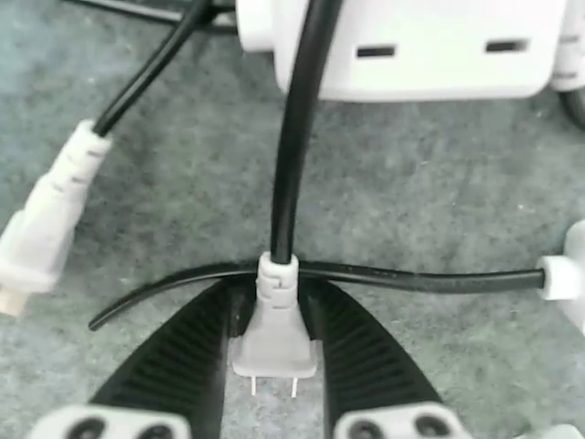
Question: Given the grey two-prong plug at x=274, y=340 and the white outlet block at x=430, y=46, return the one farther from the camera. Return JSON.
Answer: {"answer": "grey two-prong plug"}

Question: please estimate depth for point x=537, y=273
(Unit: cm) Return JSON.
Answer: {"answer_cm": 11.2}

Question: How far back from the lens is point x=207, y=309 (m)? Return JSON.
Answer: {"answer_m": 0.108}

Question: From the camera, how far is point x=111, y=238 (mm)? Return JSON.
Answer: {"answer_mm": 111}

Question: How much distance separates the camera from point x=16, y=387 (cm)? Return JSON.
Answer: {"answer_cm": 13.4}

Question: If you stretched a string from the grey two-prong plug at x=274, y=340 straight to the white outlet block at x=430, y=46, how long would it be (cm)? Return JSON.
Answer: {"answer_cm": 7.6}

